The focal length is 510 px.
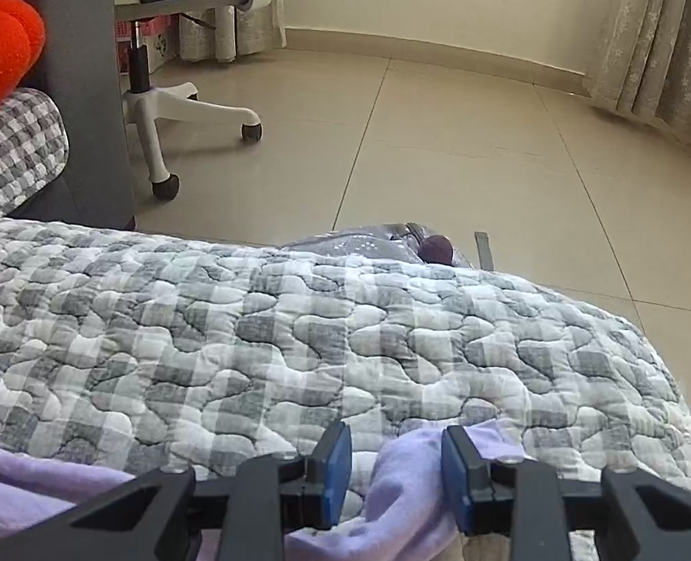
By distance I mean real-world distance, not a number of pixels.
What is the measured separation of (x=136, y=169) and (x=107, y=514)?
118.8cm

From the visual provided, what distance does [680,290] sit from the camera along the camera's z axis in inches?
36.90

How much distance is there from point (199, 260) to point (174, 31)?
1.887 m

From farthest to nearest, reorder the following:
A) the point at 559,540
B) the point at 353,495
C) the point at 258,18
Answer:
the point at 258,18 → the point at 353,495 → the point at 559,540

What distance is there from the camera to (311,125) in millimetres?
1369

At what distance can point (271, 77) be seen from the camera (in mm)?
1670

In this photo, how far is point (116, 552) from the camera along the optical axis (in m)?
0.057

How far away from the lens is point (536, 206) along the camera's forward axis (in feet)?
3.720

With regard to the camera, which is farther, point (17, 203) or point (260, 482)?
point (17, 203)

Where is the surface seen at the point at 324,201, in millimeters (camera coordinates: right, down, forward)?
(-45, -167, 1073)

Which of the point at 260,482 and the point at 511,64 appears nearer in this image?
the point at 260,482

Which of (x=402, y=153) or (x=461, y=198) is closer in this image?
(x=461, y=198)

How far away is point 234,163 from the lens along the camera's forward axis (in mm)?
1179

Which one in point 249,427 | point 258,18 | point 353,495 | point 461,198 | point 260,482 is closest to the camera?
point 260,482

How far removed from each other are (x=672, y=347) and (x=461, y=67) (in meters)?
1.477

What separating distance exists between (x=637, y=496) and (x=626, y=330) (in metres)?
0.224

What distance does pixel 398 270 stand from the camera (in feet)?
0.890

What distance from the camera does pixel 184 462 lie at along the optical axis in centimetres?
17.2

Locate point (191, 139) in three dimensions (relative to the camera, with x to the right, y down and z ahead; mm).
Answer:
(-409, -373, 1270)

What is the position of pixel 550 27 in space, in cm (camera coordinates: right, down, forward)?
(78.9, -102.9, 173.8)

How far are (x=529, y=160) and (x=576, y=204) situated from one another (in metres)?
0.222

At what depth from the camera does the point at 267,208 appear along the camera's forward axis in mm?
1044

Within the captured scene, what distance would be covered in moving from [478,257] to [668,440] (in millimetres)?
790
